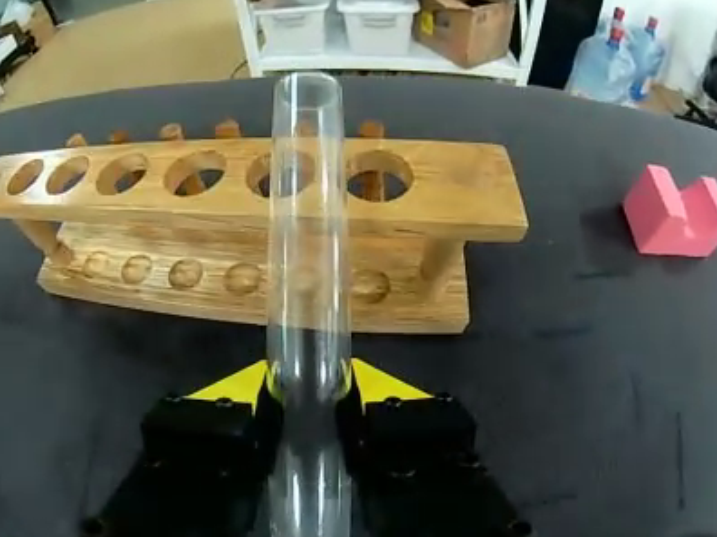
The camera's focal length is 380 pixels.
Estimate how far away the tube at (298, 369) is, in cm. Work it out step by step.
Actual size ≈ 2.0 cm
Edge pixels: (270, 370), (348, 369)
Apparent size = √((348 − 270)² + (370 − 369)²) = 78 px
Distance = focal length × actual size / apparent size = 380 × 2.0 / 78 = 9.7 cm
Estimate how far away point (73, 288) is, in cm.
18.3
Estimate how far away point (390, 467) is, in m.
0.064
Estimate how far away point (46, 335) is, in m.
0.176
